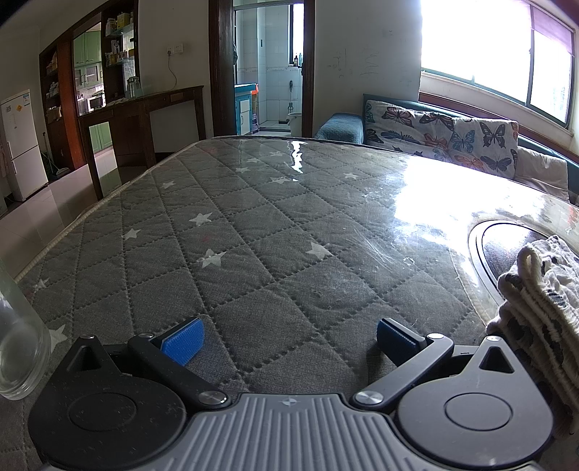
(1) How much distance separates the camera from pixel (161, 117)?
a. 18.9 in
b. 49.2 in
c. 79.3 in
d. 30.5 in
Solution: c
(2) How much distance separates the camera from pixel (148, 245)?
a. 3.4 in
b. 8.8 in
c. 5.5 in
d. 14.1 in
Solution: b
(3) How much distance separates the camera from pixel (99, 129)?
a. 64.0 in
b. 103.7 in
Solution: b
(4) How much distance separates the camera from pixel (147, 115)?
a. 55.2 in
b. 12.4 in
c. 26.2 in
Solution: a
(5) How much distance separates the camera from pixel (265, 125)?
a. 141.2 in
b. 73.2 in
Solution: a
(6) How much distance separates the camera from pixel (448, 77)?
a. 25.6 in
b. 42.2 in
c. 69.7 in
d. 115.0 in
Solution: c
